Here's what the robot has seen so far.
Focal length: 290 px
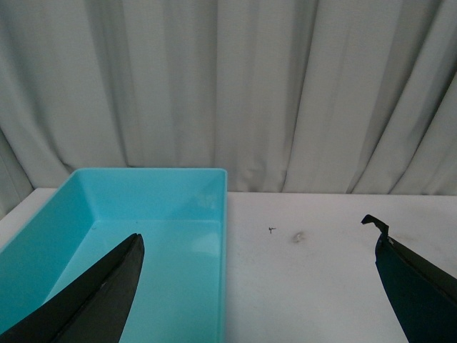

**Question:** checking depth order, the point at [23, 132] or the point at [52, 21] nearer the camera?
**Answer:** the point at [52, 21]

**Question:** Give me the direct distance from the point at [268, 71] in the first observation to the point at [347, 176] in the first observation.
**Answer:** 260 mm

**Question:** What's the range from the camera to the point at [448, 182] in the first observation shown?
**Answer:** 551 mm

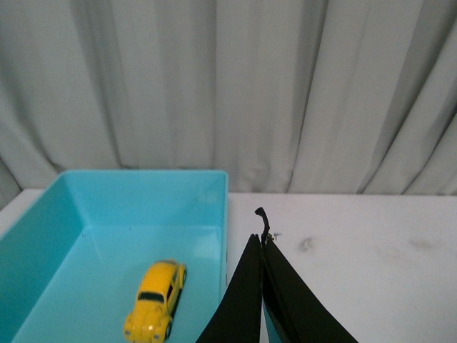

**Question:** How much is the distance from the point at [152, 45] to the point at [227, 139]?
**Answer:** 167 mm

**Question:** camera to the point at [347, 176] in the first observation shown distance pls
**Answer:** 541 mm

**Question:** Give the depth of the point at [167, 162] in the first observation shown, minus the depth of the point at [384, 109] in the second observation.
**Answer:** 106 mm

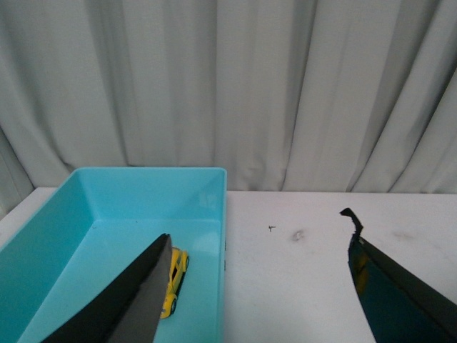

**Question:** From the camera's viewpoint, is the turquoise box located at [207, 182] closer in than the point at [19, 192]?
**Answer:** yep

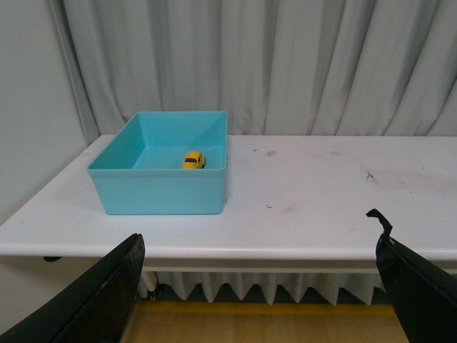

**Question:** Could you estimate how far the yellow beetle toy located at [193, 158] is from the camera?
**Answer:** 637 mm

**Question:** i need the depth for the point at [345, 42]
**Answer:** 655 mm

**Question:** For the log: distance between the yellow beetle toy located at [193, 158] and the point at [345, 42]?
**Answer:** 445 mm

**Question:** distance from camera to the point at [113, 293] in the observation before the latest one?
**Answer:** 70 mm

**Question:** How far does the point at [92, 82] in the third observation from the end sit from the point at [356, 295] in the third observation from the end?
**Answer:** 454 mm

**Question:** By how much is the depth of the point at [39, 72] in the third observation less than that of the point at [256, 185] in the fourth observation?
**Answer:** 173 mm

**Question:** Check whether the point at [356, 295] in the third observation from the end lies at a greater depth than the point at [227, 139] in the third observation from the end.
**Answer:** nope

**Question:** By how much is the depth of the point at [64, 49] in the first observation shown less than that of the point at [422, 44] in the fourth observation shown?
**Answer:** 256 mm

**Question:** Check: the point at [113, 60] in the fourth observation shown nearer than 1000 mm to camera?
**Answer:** yep

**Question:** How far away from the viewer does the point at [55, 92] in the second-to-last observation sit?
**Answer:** 458 mm

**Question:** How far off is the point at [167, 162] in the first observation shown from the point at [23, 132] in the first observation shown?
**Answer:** 250 mm

